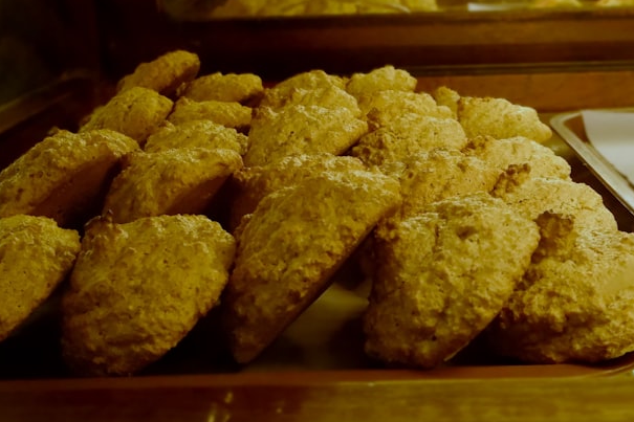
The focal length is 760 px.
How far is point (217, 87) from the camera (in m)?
0.75
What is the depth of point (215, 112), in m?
0.67
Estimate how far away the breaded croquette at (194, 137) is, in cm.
58.1
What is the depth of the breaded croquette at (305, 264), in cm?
38.7
